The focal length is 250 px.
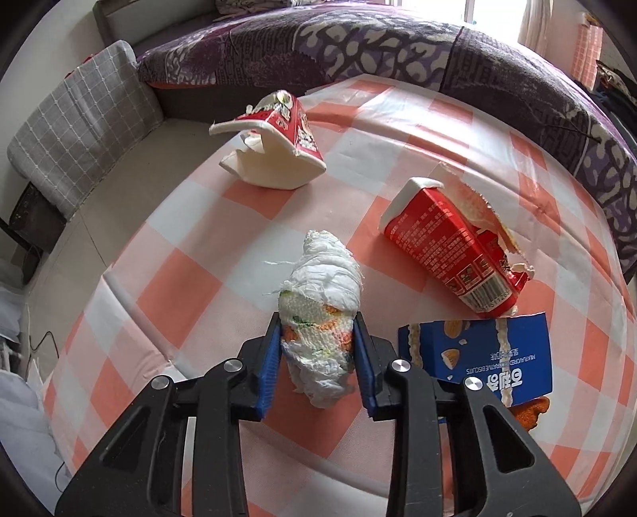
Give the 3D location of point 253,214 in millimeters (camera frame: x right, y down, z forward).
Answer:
(-49, -34, 178)

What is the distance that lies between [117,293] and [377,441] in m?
0.221

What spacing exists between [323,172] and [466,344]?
150mm

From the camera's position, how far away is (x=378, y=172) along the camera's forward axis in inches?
7.23

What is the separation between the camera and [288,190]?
186mm

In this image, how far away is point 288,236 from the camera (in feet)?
0.547

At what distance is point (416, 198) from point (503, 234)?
2.12 inches

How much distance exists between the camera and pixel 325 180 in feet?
0.612

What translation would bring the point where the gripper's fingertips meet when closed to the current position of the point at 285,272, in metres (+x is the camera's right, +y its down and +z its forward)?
(-0.022, -0.028, 0.026)

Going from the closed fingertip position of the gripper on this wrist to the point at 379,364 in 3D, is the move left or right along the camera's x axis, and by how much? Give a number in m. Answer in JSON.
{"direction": "right", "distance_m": 0.021}

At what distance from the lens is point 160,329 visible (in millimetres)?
141

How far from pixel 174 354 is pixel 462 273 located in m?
0.181

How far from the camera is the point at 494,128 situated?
0.220 m

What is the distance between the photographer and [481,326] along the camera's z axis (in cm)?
11.1

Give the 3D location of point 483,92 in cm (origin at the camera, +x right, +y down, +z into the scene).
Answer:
(24.6, -25.0, 23.8)

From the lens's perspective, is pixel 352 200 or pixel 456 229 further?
pixel 352 200

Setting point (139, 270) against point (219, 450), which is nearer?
point (219, 450)

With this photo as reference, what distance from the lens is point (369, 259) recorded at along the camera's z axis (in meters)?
0.154

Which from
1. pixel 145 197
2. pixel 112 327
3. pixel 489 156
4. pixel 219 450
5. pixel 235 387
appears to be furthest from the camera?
pixel 145 197

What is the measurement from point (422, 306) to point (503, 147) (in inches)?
8.69

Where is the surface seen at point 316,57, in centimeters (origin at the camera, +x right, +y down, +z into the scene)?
(-0.4, -37.8, 34.4)

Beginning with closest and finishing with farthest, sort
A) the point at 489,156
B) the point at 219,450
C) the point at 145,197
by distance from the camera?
the point at 219,450, the point at 489,156, the point at 145,197

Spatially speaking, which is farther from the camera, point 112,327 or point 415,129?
point 415,129

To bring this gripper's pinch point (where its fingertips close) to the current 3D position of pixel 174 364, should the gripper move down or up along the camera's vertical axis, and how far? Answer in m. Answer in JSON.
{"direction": "down", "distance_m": 0.032}

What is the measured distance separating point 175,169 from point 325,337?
77.0cm

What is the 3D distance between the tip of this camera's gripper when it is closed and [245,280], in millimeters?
60

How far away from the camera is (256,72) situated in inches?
16.82
